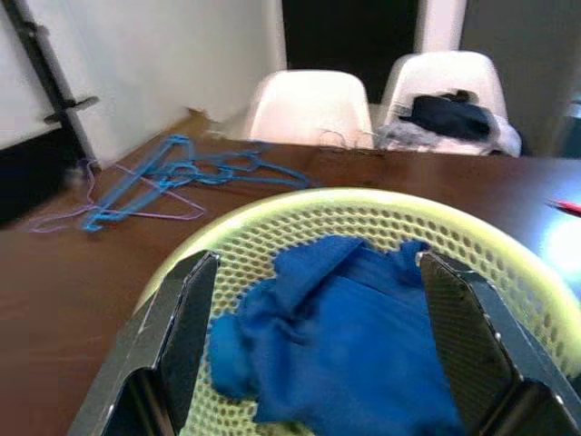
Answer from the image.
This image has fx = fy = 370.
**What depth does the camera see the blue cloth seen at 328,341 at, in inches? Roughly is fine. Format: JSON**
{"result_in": 11}

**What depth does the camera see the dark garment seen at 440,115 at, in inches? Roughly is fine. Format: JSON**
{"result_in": 37}

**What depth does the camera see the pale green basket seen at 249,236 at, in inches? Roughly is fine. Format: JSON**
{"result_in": 14}

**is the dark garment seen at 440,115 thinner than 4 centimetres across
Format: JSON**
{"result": false}

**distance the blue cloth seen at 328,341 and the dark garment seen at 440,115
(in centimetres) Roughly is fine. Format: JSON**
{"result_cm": 83}

